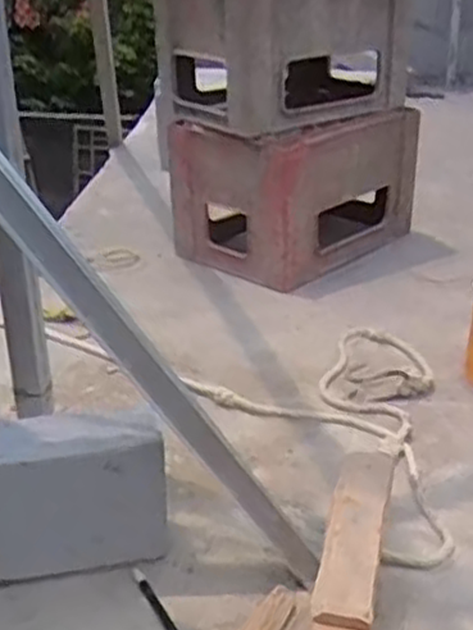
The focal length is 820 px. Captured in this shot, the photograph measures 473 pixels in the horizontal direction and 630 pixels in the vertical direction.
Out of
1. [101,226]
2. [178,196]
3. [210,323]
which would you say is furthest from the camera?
[101,226]

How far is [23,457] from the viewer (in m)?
0.807

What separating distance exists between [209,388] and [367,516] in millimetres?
495

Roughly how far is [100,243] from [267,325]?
0.611 metres

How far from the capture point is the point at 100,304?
74.6cm

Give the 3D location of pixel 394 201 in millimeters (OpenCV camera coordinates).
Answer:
(345, -248, 1800)

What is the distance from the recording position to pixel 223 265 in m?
1.681

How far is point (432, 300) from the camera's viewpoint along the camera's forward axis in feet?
4.956

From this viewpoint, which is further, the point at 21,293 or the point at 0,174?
the point at 21,293

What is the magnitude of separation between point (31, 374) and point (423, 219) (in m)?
1.302

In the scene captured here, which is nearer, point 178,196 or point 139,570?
point 139,570

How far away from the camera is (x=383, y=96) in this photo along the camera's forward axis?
5.494 ft

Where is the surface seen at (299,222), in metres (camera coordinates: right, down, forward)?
(0.118, -0.173, 1.538)

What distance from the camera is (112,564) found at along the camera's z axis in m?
0.875

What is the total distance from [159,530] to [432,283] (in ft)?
2.823

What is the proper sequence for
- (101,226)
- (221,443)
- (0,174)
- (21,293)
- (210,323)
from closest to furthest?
1. (0,174)
2. (221,443)
3. (21,293)
4. (210,323)
5. (101,226)

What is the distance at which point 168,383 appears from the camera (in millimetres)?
776

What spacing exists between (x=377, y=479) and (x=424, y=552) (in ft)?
0.468

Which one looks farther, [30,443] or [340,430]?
[340,430]

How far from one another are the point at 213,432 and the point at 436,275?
0.917m

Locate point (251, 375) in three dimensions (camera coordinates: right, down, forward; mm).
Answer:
(24, 95, 1270)

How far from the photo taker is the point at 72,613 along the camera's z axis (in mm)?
821

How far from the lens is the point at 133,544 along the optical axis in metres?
0.874
